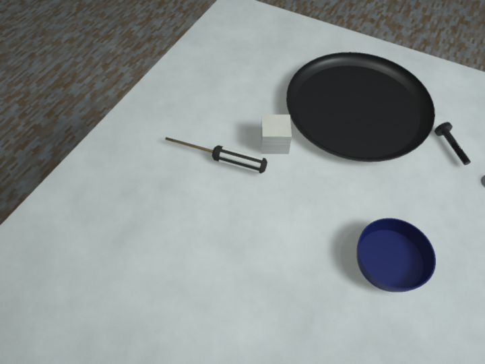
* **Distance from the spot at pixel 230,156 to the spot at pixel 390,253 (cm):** 19.4
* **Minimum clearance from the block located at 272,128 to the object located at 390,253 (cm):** 12.4
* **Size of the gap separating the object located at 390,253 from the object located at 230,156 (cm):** 12.3
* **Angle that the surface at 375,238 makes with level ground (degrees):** 0
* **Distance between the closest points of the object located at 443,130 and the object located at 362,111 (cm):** 0.5
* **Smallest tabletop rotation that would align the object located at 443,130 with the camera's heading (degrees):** 14
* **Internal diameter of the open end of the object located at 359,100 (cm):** 17.8
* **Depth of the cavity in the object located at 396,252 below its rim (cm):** 1.8
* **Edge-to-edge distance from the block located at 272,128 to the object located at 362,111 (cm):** 0.7
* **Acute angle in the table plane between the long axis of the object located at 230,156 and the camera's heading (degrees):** 70
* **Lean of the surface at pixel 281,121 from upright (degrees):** 90
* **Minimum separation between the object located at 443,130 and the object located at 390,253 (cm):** 11.7
